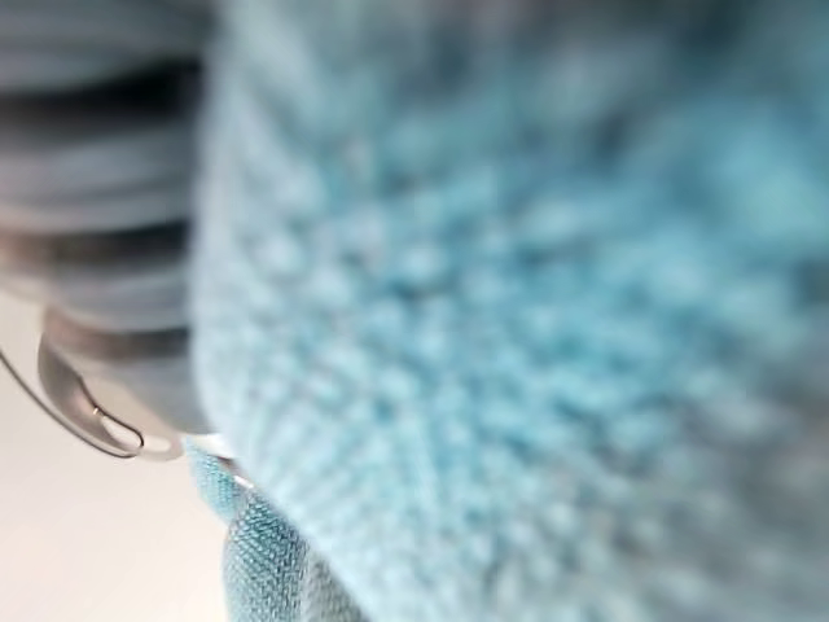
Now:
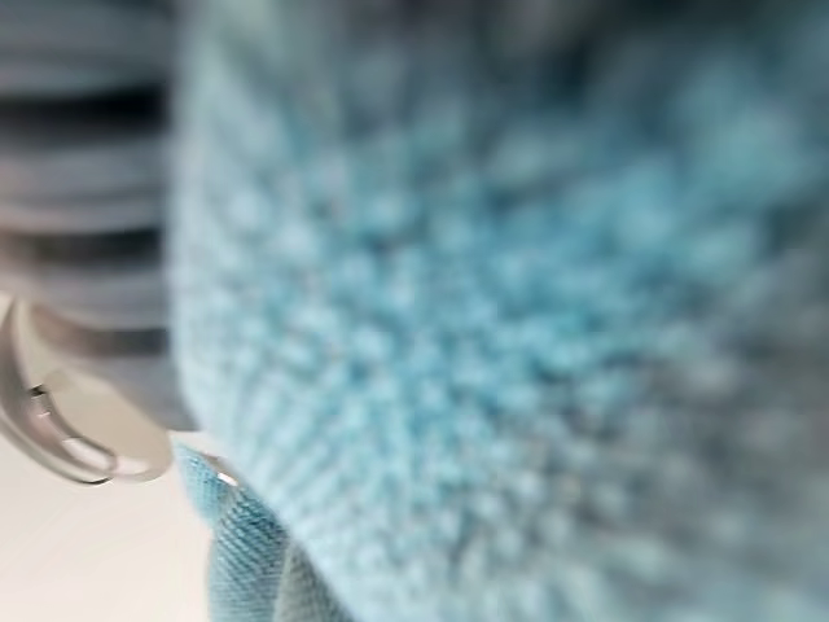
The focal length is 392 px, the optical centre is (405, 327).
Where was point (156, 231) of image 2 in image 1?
on the gripper
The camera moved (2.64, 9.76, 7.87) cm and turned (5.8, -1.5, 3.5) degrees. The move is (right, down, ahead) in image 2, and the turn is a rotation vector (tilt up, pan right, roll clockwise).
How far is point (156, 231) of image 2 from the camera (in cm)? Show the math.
In image 1: it moves with the camera, so can't triangulate
Depth ≈ 4.8 cm
